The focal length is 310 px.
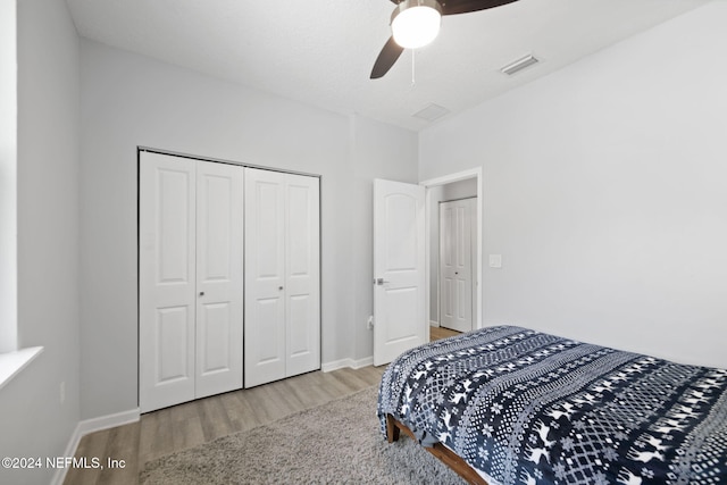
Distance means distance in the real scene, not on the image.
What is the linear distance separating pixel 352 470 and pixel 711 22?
3.39 metres

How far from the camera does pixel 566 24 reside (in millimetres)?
2025

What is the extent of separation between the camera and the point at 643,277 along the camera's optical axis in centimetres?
210

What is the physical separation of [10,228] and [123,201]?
3.46ft

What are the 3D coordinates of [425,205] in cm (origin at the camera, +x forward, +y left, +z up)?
(379, -77, 46)

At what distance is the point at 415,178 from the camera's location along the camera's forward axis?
12.7ft

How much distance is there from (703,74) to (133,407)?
4.44 m

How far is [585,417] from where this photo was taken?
120cm

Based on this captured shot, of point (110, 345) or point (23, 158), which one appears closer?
point (23, 158)

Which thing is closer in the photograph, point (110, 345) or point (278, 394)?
point (110, 345)

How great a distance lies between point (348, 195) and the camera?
3.42 metres

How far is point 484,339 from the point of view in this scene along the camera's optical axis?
2178 mm

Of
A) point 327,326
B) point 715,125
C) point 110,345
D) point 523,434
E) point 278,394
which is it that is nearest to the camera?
point 523,434

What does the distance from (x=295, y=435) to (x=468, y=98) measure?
10.7 feet

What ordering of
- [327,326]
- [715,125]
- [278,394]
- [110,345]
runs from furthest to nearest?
[327,326] → [278,394] → [110,345] → [715,125]

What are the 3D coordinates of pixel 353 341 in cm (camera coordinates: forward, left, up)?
(337, 11, -109)

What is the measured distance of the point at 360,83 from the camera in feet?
9.05

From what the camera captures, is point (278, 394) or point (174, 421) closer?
point (174, 421)

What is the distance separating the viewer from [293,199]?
308 centimetres

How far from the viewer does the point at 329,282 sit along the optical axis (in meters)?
3.29

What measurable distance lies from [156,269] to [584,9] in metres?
3.46

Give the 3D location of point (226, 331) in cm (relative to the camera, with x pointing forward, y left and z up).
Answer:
(271, 121, -79)

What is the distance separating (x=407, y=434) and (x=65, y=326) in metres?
2.18
